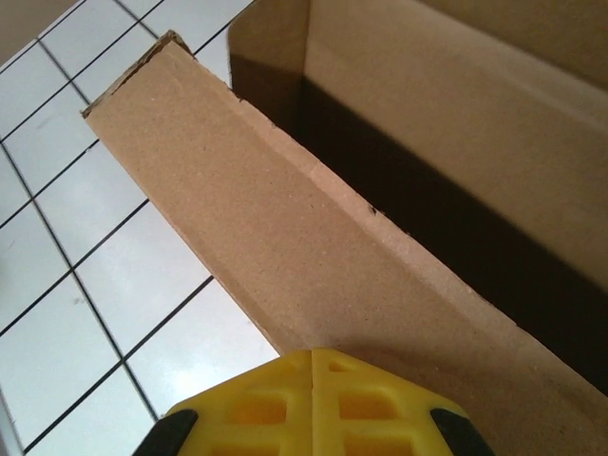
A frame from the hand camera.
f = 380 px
The spot at (227, 160) — depth, in m? Reply in plain English. Answer: The spot at (227, 160) sits about 0.122 metres away.
How far is the spot at (68, 109) away from the spot at (23, 293), in m? Reply in plain English. Answer: Estimated: 0.196 metres.
Please determine whether the spot at (430, 329) is closer to the camera than the spot at (61, 83). Answer: yes
How far does the camera sit from the spot at (23, 293), in m? Reply in plain English. Answer: Depth: 0.328 metres.
Between the spot at (95, 180) and the spot at (260, 339), what's the distance, in m? Reply in plain English. Answer: Somewhere around 0.225 metres.
Need to know the nearer one: the spot at (260, 339) or the spot at (95, 180). Reply in plain English. Answer: That would be the spot at (260, 339).
What depth would a depth sensor at the camera report for the spot at (68, 109), in m? Reply in plain English. Answer: I'd say 0.395 metres.
